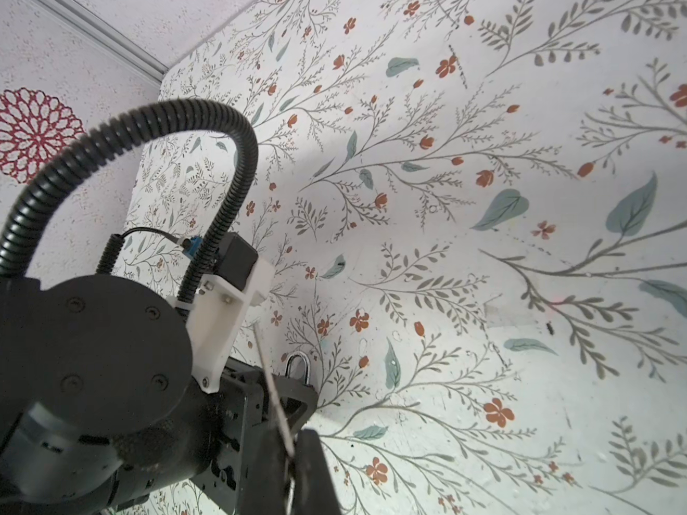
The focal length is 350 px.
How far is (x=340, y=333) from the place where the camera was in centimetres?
28.8

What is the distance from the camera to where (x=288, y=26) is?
446 millimetres

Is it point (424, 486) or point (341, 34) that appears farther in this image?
point (341, 34)

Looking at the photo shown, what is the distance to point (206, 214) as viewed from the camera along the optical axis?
454 millimetres

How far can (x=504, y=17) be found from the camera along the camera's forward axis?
27.5 cm

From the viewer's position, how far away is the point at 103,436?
92 mm

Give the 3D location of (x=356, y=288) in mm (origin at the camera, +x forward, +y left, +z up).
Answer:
(289, -8, -24)

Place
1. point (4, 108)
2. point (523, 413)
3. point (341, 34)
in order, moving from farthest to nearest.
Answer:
point (4, 108), point (341, 34), point (523, 413)

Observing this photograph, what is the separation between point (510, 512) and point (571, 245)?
0.455 ft

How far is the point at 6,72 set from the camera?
531 millimetres

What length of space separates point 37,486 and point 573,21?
0.36 metres

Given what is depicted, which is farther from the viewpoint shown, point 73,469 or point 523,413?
point 523,413

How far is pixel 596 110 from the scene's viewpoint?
0.23 meters

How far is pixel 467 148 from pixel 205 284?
0.666 ft

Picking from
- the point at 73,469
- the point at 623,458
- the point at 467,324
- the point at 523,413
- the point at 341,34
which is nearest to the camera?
the point at 73,469

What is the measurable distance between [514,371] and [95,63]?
868mm

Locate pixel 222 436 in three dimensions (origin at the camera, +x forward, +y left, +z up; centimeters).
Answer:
(19.3, 7.0, -9.6)

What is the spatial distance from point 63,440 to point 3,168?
0.71 metres

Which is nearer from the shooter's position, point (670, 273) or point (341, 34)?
point (670, 273)

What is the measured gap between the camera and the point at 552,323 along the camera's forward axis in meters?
0.21

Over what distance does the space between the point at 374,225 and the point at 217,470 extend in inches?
7.76

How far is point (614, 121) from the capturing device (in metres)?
0.22

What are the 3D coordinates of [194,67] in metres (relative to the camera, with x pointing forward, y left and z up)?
(0.604, 0.277, 0.328)
